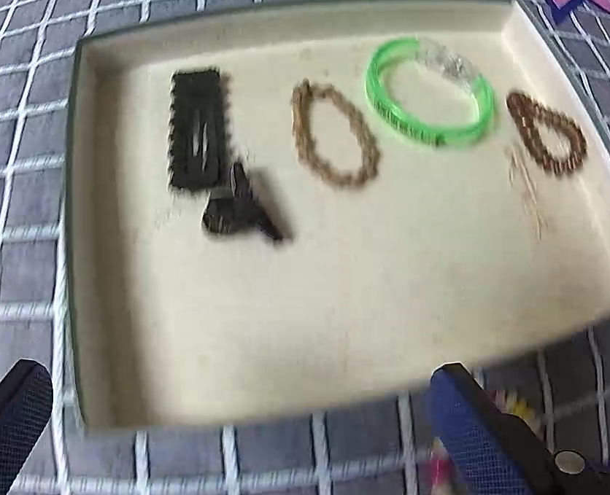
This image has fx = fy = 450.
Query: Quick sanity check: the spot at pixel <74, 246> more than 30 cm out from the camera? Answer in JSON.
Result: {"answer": false}
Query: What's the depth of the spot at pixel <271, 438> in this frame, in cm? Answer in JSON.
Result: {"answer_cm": 18.2}
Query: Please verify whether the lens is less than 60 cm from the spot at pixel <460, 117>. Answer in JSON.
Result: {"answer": true}
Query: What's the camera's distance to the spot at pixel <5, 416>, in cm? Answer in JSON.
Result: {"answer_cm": 7.2}
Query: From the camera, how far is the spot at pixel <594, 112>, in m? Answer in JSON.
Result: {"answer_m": 0.225}
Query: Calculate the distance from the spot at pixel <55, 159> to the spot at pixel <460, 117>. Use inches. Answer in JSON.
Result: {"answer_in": 9.2}
